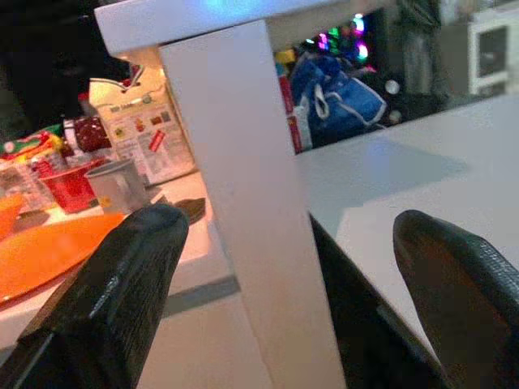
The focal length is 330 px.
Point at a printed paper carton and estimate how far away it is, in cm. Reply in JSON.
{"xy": [143, 129], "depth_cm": 61.8}
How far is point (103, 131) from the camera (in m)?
0.684
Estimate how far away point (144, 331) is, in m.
0.072
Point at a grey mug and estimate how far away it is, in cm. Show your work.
Pixel: (122, 185)
Edges: (97, 198), (139, 177)
Size in pixels = √((139 − 97)² + (198 − 177)²) = 47 px
Real size ≈ 7.4 cm
Depth = focal length × real size ÷ size in pixels = 330 × 7.4 ÷ 47 = 52.0 cm
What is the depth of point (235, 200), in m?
0.326
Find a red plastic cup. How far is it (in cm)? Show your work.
Pixel: (69, 182)
Edges: (72, 168), (86, 208)
Size in pixels = √((86 − 72)² + (208 − 168)²) = 42 px
Real size ≈ 8.0 cm
Depth = focal length × real size ÷ size in pixels = 330 × 8.0 ÷ 42 = 62.9 cm
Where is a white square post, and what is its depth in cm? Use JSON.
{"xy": [243, 203], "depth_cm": 32.7}
